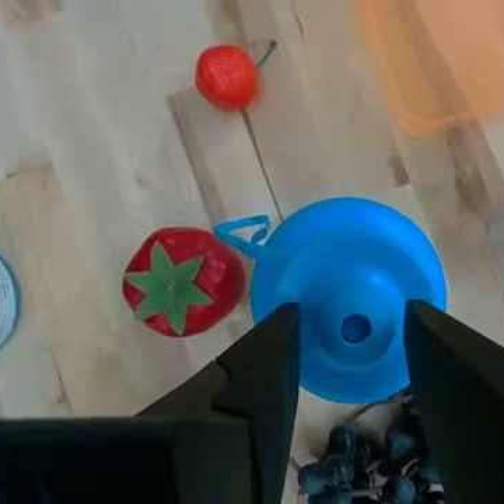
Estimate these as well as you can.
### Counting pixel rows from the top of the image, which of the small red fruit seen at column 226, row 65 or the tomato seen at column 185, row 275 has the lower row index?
the small red fruit

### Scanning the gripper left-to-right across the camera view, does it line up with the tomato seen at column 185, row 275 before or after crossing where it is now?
before

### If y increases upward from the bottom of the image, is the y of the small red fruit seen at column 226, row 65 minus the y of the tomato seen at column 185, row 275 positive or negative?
positive

